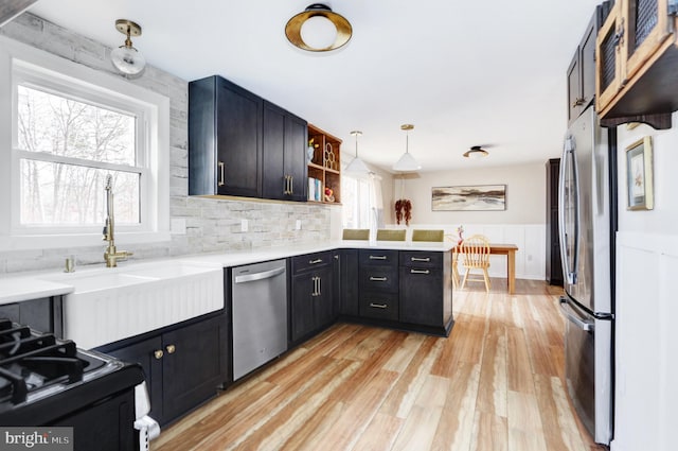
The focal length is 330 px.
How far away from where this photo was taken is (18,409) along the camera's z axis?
0.50 metres

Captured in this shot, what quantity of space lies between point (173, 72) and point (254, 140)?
758 millimetres

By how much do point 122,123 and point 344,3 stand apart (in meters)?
1.68

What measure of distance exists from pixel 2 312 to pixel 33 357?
0.85 meters

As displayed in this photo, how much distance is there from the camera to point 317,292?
126 inches

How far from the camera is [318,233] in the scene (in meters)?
4.45

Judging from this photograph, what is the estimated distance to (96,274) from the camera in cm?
187

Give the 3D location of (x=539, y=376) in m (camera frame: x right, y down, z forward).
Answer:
(1.47, 1.10, 2.44)

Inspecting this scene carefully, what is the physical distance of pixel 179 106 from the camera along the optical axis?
8.42ft

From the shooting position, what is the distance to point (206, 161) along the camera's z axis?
2.52 metres

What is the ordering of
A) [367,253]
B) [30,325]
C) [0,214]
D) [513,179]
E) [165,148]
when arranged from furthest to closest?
1. [513,179]
2. [367,253]
3. [165,148]
4. [0,214]
5. [30,325]

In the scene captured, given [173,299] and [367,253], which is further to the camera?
[367,253]

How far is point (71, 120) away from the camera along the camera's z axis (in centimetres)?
202

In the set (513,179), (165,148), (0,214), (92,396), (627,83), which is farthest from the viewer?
(513,179)

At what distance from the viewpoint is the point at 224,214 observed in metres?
2.92

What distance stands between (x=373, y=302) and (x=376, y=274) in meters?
0.31

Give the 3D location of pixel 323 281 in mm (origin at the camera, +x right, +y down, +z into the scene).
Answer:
(-154, 562, 3334)

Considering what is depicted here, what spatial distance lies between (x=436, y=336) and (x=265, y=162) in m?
2.33

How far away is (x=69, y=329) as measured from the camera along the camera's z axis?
1379 millimetres

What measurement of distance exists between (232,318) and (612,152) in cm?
236

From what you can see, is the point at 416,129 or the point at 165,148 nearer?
the point at 165,148

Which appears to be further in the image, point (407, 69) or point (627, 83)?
point (407, 69)

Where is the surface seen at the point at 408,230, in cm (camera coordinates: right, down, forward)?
(158, 12, 756)
